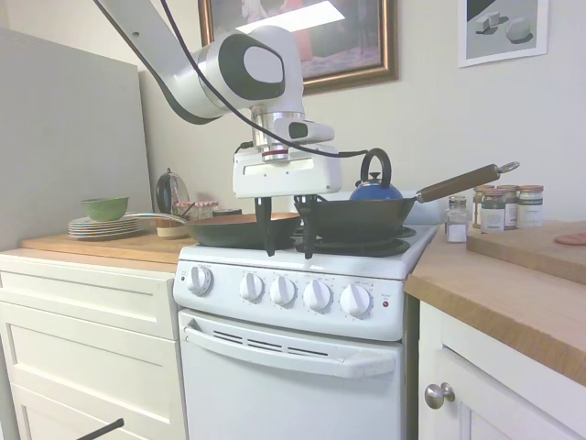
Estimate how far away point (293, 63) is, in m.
0.54
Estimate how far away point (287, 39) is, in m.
0.54
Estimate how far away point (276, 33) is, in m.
0.53
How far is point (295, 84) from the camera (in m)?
0.55
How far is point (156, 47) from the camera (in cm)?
50.2
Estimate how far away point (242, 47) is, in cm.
46.0
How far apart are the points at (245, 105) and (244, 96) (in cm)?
2.4
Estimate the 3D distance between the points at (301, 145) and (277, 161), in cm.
6.0
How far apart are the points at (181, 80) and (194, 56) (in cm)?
3.7
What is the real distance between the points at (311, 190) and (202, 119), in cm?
20.2
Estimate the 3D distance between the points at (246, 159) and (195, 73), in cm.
16.0
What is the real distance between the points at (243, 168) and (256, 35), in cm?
20.4
